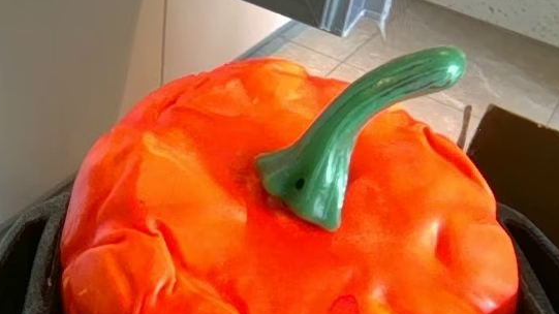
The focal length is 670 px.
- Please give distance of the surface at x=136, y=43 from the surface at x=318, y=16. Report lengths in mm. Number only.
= 939
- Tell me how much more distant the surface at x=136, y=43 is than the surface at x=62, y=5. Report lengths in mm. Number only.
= 238
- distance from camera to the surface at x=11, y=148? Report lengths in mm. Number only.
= 1114
